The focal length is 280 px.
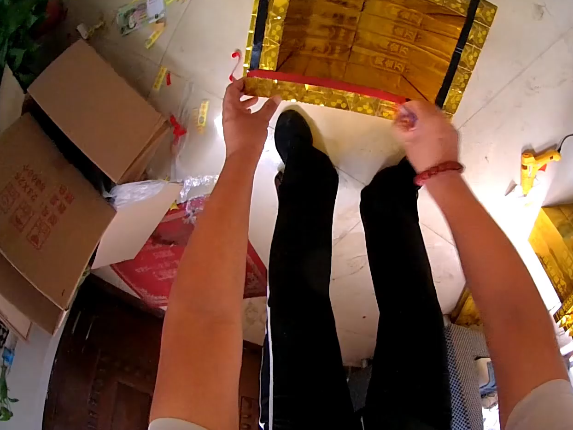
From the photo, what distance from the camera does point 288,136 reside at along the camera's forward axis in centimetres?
70.8

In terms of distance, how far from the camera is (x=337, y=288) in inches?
47.43

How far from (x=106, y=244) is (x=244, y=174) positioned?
59.2cm

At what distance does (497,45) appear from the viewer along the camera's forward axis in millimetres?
504

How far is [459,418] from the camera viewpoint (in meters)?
0.379

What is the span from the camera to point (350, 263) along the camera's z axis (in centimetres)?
106.8

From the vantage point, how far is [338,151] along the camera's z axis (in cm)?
78.4

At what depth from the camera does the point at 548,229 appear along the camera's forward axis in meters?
0.740

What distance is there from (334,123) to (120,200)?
594 mm

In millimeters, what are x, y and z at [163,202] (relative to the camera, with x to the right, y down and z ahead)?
(-341, -36, 722)

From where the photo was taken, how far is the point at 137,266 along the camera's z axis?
51.09 inches

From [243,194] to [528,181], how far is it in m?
0.957

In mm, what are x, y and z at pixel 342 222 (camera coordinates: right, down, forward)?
(194, 27, 966)

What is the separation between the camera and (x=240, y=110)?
1.248 ft

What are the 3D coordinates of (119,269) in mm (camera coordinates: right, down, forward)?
(-941, 268, 1346)
